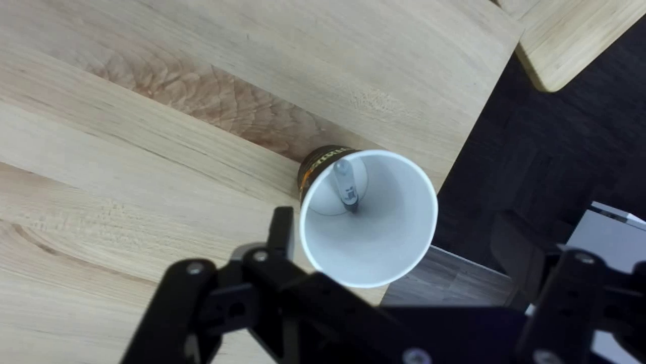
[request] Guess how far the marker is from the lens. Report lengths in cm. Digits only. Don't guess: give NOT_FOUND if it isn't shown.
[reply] 31.0
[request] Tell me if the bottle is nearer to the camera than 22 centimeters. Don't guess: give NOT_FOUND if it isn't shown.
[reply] NOT_FOUND
